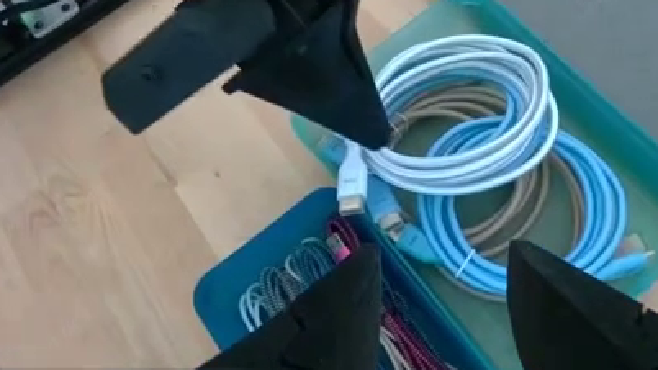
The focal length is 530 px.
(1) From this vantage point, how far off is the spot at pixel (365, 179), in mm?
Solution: Estimated at 356 millimetres.
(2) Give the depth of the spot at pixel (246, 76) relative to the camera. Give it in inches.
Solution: Its depth is about 8.8 inches.
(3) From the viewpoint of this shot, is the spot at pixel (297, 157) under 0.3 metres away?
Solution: No
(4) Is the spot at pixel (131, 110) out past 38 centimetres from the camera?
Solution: No
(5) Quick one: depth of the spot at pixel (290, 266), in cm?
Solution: 41.1 centimetres.
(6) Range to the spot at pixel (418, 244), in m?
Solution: The camera is 0.358 metres from the spot at pixel (418, 244).
